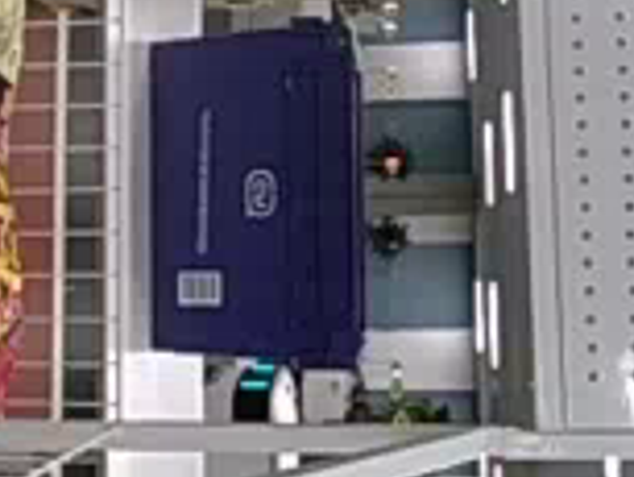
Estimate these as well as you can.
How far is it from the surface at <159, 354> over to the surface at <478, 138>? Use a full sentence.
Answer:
The surface at <159, 354> and the surface at <478, 138> are 621.3cm apart.
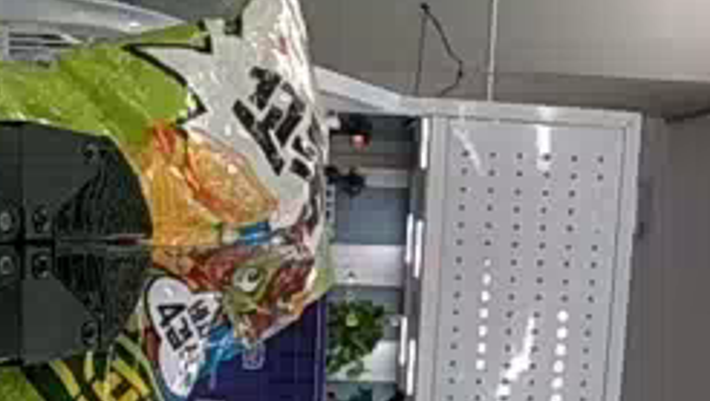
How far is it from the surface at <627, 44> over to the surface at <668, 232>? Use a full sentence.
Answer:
The surface at <627, 44> and the surface at <668, 232> are 107.6cm apart.
